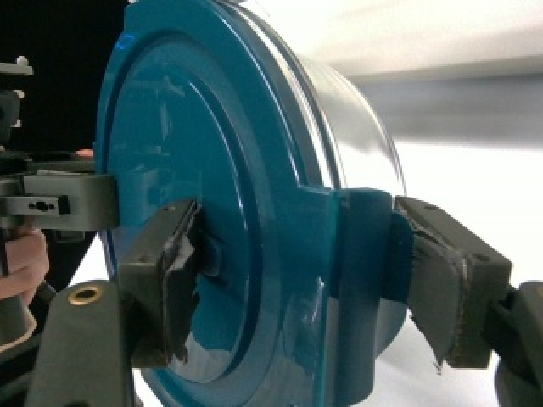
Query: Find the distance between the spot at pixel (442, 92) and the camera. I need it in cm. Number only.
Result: 23.0
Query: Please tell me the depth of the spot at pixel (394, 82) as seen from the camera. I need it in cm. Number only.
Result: 25.7
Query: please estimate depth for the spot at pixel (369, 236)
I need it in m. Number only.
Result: 0.072
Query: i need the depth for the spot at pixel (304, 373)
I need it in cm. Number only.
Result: 7.5
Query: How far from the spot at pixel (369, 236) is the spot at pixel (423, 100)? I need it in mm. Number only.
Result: 196
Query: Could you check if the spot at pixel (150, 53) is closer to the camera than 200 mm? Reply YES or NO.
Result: YES
